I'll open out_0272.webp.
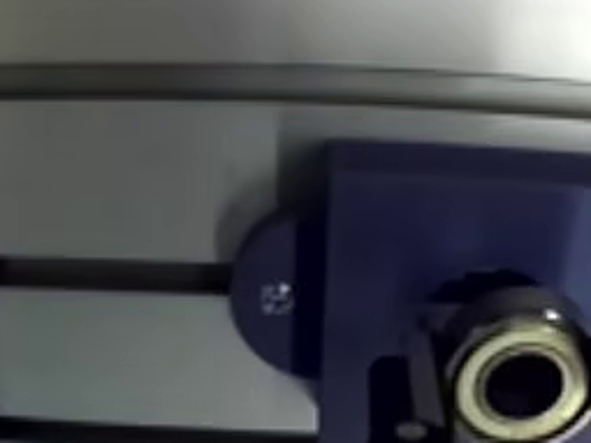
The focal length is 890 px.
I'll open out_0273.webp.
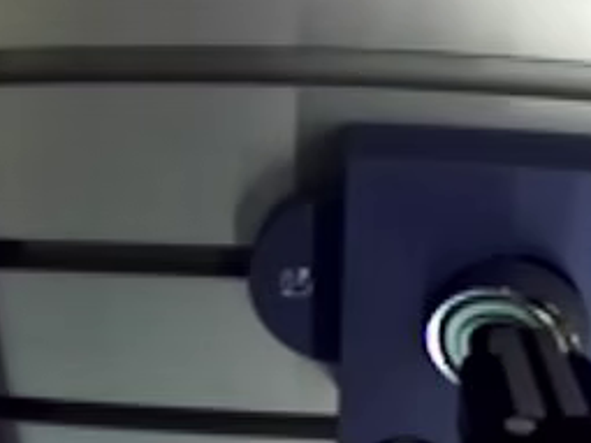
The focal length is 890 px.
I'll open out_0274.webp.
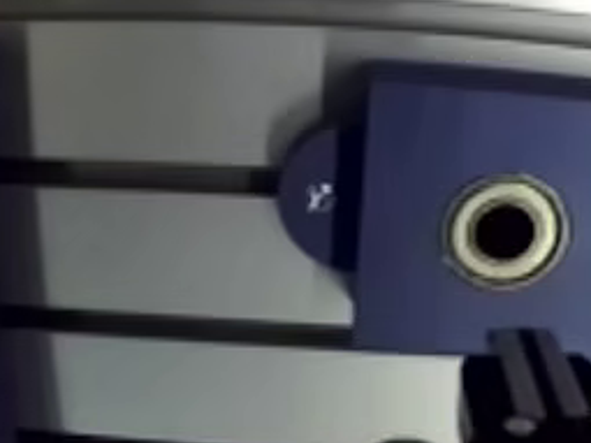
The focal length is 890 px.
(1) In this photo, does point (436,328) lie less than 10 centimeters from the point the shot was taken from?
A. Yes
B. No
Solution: B
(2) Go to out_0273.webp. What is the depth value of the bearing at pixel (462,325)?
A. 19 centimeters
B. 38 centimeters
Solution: A
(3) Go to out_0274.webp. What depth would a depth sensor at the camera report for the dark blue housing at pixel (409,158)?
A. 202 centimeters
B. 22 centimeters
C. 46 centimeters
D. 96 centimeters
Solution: B
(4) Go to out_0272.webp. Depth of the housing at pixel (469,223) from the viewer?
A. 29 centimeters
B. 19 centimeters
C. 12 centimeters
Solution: B
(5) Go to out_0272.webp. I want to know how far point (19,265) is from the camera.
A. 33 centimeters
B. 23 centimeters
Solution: B
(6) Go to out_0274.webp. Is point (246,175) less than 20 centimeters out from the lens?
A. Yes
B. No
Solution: B
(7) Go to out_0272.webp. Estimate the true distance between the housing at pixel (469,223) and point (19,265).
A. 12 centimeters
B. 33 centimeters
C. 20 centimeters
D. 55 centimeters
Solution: A
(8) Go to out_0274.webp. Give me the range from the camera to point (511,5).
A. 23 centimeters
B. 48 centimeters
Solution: A
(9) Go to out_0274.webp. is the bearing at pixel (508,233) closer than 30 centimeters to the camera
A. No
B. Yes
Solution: B
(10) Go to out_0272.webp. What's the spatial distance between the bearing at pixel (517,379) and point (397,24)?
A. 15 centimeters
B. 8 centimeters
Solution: B
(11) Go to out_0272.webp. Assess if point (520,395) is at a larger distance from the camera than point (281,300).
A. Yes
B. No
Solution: B
